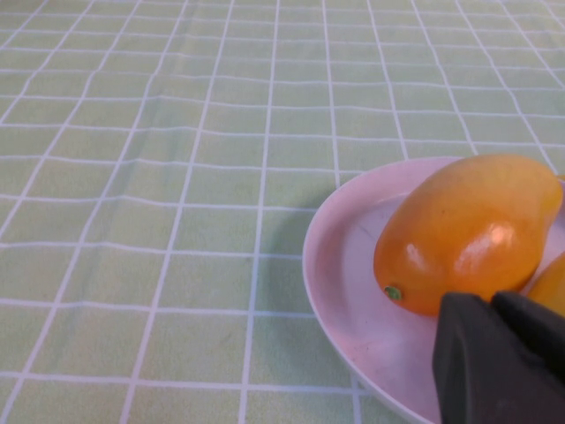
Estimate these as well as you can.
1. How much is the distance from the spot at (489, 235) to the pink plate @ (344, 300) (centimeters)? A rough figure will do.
8
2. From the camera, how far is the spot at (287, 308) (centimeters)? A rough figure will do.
26
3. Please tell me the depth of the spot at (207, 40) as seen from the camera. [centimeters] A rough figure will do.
49
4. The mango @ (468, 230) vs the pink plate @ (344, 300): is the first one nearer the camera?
Yes
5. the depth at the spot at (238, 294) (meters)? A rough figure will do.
0.27
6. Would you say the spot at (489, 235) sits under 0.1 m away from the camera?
No
